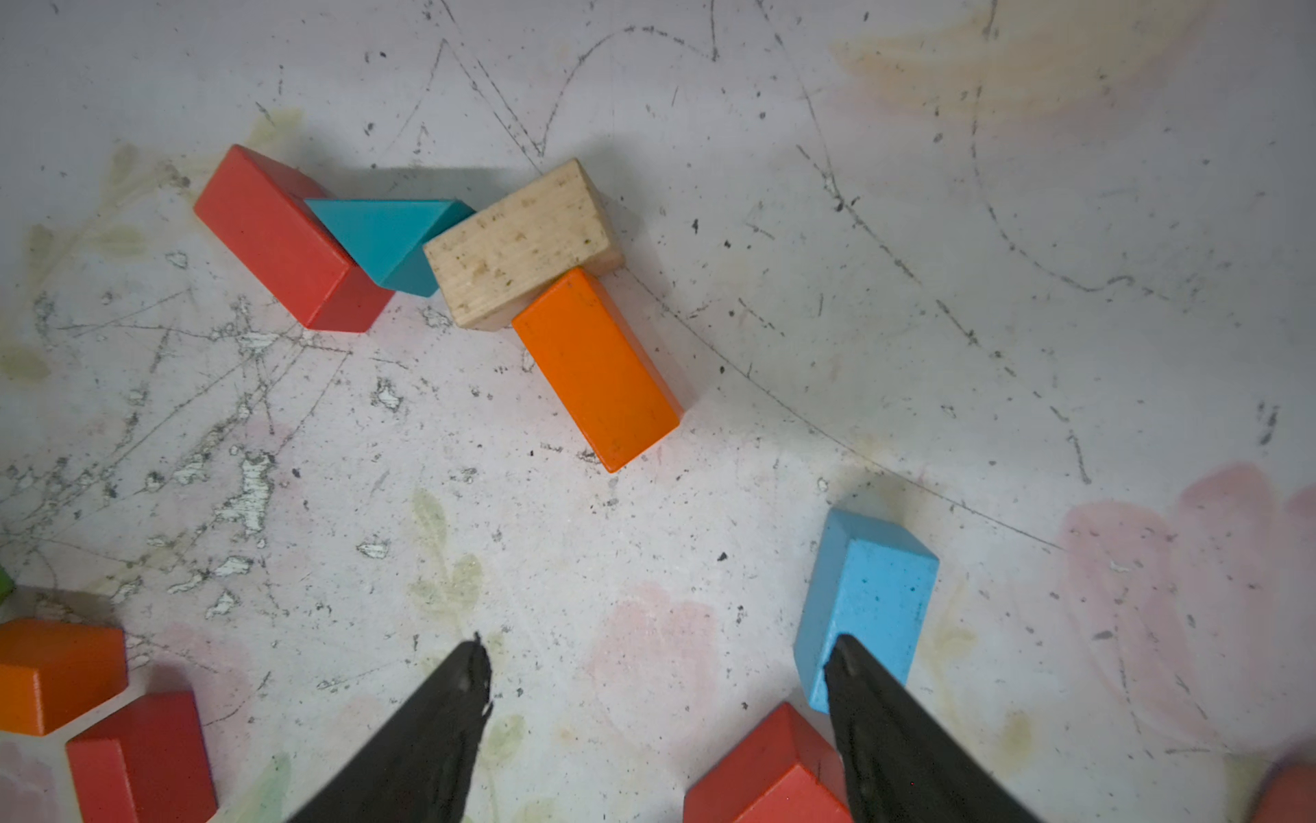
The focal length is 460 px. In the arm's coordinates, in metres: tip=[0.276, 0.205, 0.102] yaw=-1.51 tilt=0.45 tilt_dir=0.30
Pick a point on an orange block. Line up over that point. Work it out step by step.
Orange block: pixel (573, 330)
Spot straight below the gripper: (680, 534)
Error right in the image ≈ -0.034 m
Error up in the image ≈ 0.071 m
Image right, in the arm's axes = (cos(yaw), sin(yaw)) = (cos(-1.51), sin(-1.51)) = (0.061, -0.998)
Image up, in the arm's axes = (-sin(yaw), cos(yaw)) = (0.998, 0.061)
Move = error right × image right + error up × image up = -0.034 × (0.061, -0.998) + 0.071 × (0.998, 0.061) = (0.069, 0.038) m
Target = tip + move = (0.276, 0.205) + (0.069, 0.038) = (0.345, 0.243) m
Length of the move = √(0.069² + 0.038²) = 0.079 m
Already lined up (within 0.02 m)? 0.079 ≥ 0.02, so no
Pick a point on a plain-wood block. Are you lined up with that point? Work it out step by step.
Plain-wood block: pixel (541, 232)
Spot straight below the gripper: (680, 534)
Error right in the image ≈ -0.044 m
Error up in the image ≈ 0.101 m
Image right, in the arm's axes = (cos(yaw), sin(yaw)) = (cos(-1.51), sin(-1.51)) = (0.061, -0.998)
Image up, in the arm's axes = (-sin(yaw), cos(yaw)) = (0.998, 0.061)
Move = error right × image right + error up × image up = -0.044 × (0.061, -0.998) + 0.101 × (0.998, 0.061) = (0.098, 0.050) m
Target = tip + move = (0.276, 0.205) + (0.098, 0.050) = (0.374, 0.255) m
Length of the move = √(0.098² + 0.050²) = 0.110 m
Lined up (within 0.02 m)? 0.110 ≥ 0.02, so no
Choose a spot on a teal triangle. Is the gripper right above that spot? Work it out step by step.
Teal triangle: pixel (381, 230)
Spot straight below the gripper: (680, 534)
Error right in the image ≈ -0.101 m
Error up in the image ≈ 0.103 m
Image right, in the arm's axes = (cos(yaw), sin(yaw)) = (cos(-1.51), sin(-1.51)) = (0.061, -0.998)
Image up, in the arm's axes = (-sin(yaw), cos(yaw)) = (0.998, 0.061)
Move = error right × image right + error up × image up = -0.101 × (0.061, -0.998) + 0.103 × (0.998, 0.061) = (0.097, 0.107) m
Target = tip + move = (0.276, 0.205) + (0.097, 0.107) = (0.373, 0.312) m
Length of the move = √(0.097² + 0.107²) = 0.144 m
Lined up (within 0.02 m)? 0.144 ≥ 0.02, so no
